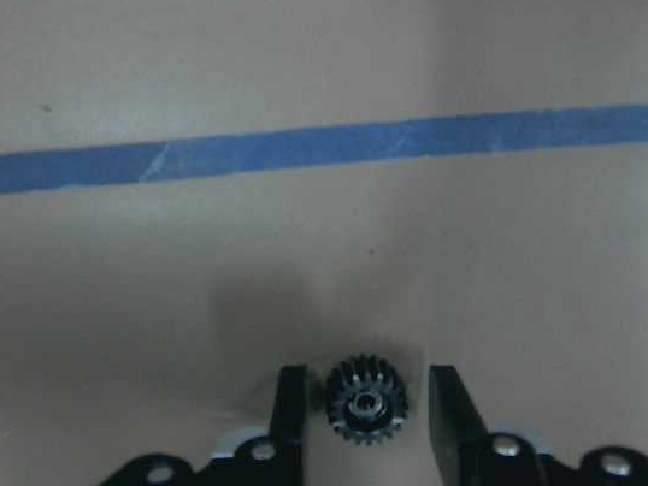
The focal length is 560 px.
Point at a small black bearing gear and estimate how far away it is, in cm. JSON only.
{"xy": [365, 389], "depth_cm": 15.1}
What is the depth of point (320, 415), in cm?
16.0
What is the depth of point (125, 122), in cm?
14.0
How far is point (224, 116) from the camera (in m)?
0.141
